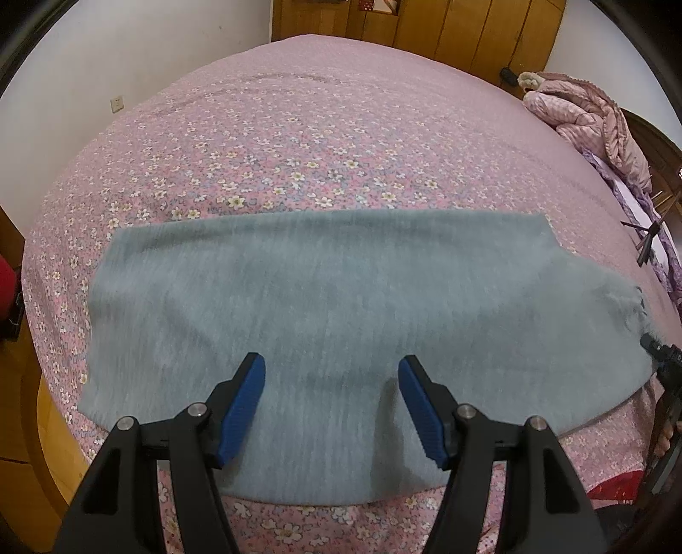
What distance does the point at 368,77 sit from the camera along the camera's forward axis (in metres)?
0.35

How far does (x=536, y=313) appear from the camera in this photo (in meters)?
0.14

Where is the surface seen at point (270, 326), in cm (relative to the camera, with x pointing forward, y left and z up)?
(11.7, 2.8, -1.6)

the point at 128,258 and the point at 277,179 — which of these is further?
the point at 277,179

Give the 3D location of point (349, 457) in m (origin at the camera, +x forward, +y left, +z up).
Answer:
(0.095, -0.008, -0.070)

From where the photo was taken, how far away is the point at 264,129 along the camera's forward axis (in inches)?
8.07

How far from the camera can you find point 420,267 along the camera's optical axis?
0.462ft

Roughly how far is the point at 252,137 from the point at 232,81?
0.23 m

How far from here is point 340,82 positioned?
0.31 metres

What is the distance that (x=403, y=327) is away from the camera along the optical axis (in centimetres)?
12.4

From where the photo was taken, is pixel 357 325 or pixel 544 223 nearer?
pixel 357 325

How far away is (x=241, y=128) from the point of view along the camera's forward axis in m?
0.20

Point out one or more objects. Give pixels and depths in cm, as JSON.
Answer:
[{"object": "bedspread", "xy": [298, 141], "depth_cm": 19.8}, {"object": "pants", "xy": [341, 307], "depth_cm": 12.5}]

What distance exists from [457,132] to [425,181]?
0.557 feet

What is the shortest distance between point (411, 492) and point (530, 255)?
183 millimetres

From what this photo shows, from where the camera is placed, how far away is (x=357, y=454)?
0.10m

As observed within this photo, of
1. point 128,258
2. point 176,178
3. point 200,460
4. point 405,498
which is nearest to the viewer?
point 200,460

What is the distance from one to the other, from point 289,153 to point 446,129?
0.726 feet
